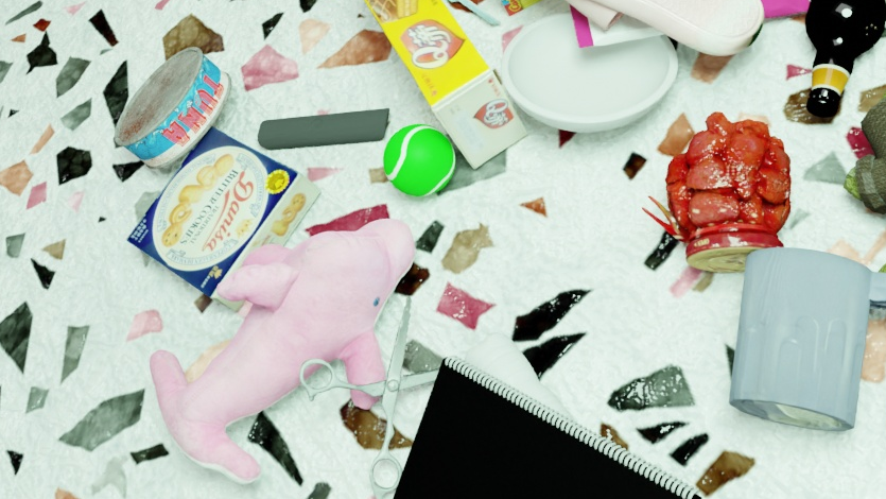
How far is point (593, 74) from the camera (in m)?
0.83
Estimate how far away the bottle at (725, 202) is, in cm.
73.6
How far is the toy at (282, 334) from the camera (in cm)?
80.7
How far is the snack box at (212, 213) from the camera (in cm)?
95.1
